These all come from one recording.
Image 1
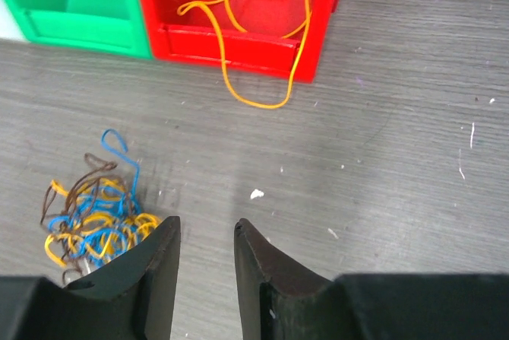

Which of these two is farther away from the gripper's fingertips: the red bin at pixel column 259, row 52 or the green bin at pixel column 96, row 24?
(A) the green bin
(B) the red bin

A

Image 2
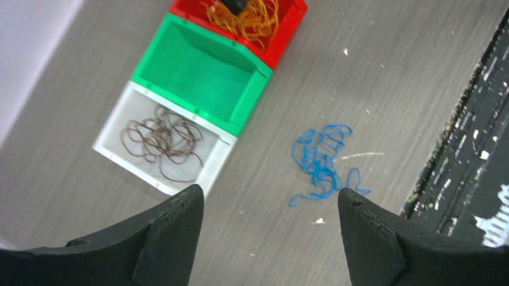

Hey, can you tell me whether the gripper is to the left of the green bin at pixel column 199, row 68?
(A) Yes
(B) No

B

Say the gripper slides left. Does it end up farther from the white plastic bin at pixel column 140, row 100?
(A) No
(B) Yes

A

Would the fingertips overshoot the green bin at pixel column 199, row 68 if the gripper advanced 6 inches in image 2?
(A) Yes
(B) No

B

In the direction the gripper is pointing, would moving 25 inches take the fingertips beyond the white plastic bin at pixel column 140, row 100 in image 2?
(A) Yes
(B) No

A

